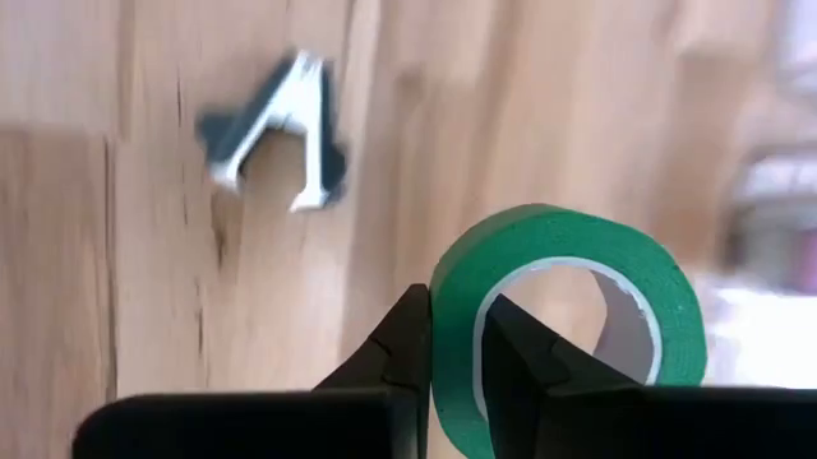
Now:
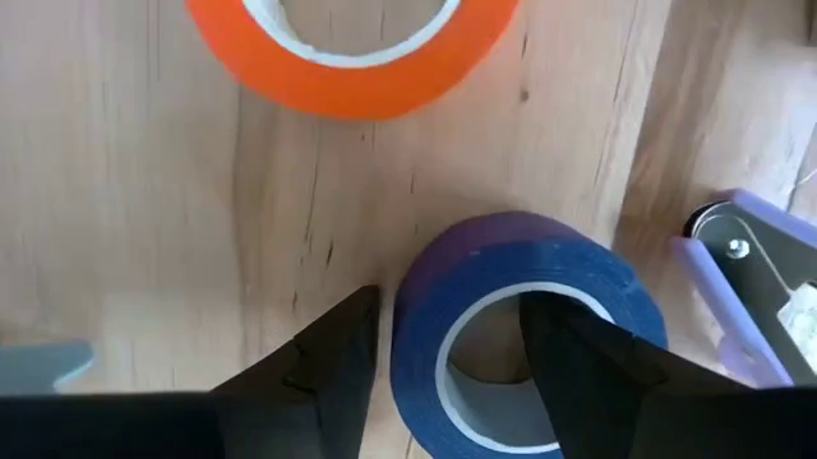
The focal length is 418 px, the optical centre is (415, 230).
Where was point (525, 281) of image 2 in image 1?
moved
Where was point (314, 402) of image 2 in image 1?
on the gripper
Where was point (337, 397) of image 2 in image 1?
on the gripper
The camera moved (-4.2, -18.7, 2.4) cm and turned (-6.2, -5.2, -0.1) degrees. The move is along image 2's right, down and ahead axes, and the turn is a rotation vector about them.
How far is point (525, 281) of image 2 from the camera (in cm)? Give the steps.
Match in image 1: it moved, so can't triangulate
Depth ≈ 8.4 cm
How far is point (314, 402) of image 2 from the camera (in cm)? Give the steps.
Match in image 1: it moves with the camera, so can't triangulate
Depth ≈ 5.7 cm
